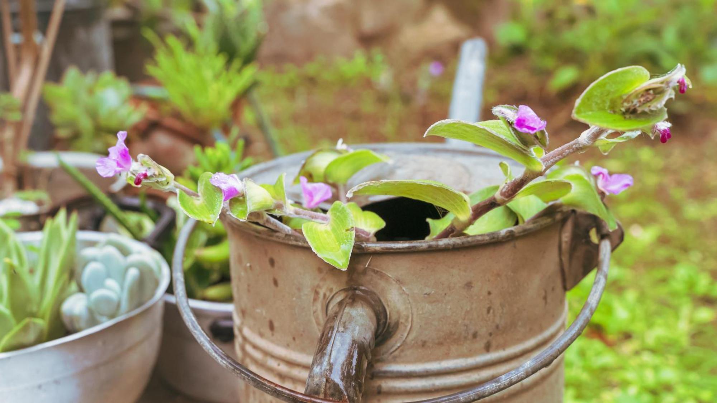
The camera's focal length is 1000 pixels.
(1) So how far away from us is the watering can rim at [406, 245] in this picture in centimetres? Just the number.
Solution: 51.9
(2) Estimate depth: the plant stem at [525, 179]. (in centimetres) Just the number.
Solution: 51.1
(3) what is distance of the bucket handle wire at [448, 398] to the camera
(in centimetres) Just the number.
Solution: 51.3
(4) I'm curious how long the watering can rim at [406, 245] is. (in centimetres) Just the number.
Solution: 18.4
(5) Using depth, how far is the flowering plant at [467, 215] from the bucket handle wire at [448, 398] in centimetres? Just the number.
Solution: 9.6
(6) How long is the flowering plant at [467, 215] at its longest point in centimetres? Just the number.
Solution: 29.3
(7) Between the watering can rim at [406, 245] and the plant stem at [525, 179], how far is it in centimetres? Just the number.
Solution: 7.0
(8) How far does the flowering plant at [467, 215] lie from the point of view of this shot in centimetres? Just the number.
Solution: 53.3
